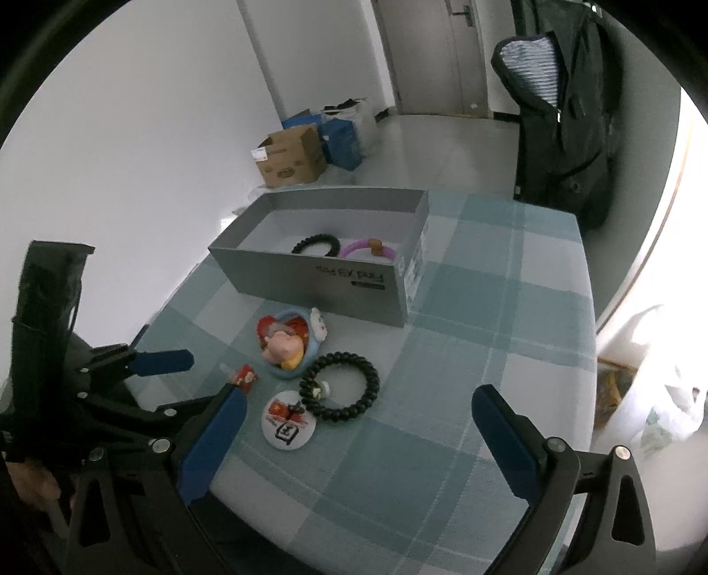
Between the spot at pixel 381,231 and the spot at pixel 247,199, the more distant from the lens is the spot at pixel 247,199.
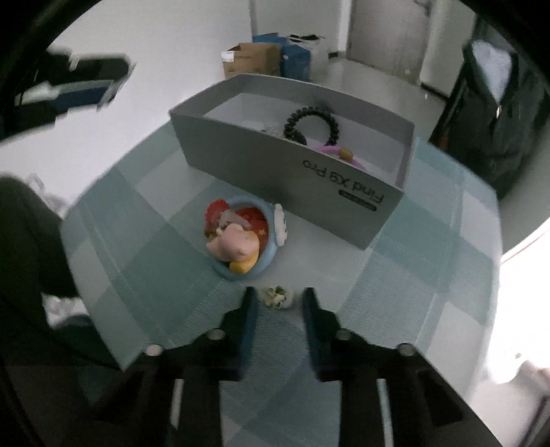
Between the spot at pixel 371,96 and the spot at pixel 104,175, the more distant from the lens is the spot at pixel 371,96.
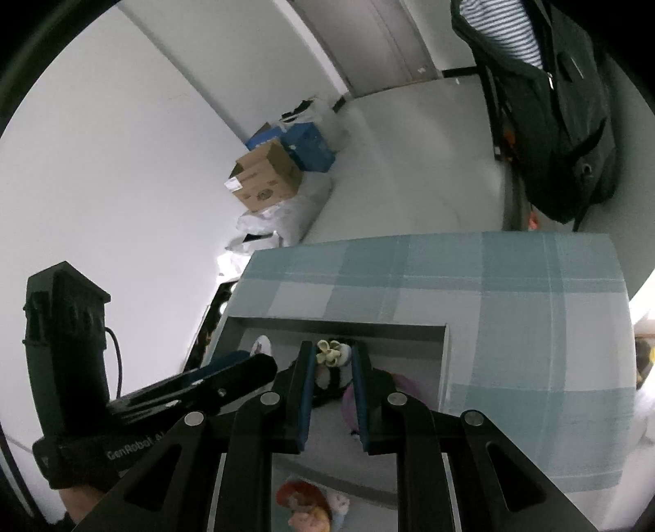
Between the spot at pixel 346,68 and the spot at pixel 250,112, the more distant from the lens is the spot at pixel 346,68.
